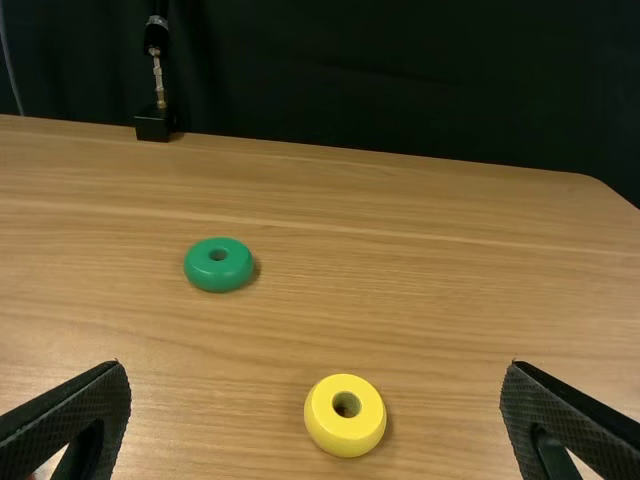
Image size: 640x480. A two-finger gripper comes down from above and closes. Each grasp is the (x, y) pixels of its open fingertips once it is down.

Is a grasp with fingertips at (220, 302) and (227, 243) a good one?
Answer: Yes

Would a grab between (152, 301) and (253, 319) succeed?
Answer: No

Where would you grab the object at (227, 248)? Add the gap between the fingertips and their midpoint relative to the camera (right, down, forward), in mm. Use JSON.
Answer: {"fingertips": [[172, 273], [265, 267]], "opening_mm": 79, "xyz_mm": [-81, 25, 336]}

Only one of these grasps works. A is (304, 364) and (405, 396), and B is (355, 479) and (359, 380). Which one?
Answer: B

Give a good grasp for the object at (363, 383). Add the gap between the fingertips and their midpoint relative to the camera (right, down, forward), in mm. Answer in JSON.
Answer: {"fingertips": [[288, 403], [399, 441]], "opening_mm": 70, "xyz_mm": [18, 110, 234]}

